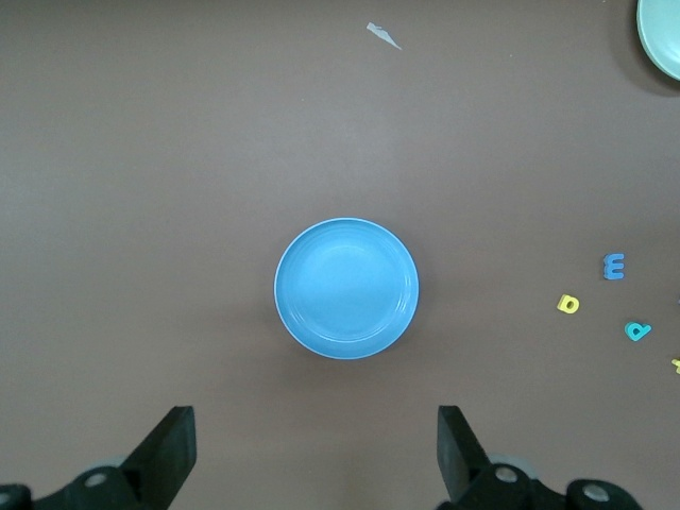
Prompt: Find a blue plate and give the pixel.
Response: [346, 288]

